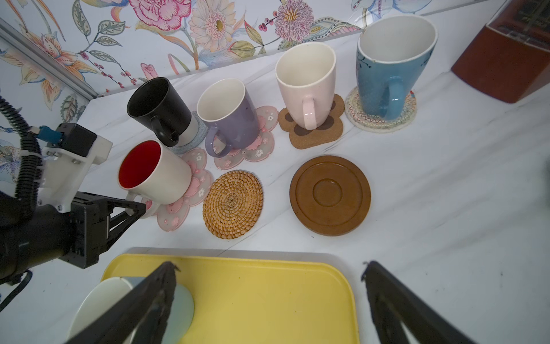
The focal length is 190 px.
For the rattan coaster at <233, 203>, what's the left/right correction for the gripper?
5.4 cm left

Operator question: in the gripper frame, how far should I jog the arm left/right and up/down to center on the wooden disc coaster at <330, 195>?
9.1 cm right, 7.4 cm down

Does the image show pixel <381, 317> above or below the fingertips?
below

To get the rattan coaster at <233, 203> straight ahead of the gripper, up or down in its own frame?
down

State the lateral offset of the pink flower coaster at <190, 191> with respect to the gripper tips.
13.8 cm left

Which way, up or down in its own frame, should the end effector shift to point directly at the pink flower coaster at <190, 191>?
down

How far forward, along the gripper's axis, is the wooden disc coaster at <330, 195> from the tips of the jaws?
16.1 cm

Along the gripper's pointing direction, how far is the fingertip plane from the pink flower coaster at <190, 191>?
23.6 cm

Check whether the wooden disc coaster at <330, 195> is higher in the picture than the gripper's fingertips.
yes

